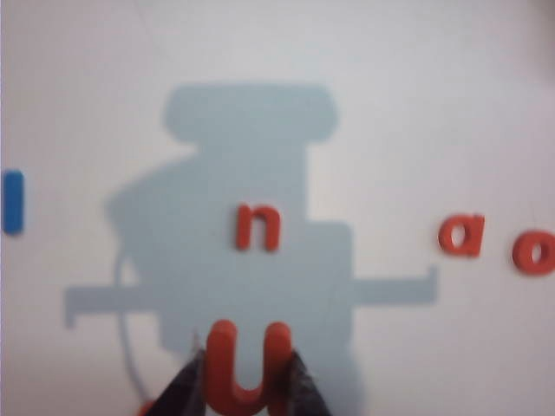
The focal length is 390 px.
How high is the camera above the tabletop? The lens's height over the tabletop is 202 millimeters.
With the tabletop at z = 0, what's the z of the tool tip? The fingertips are 107 millimeters off the tabletop.
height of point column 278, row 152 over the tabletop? Relative to the tabletop, the height of point column 278, row 152 is 0 millimeters.
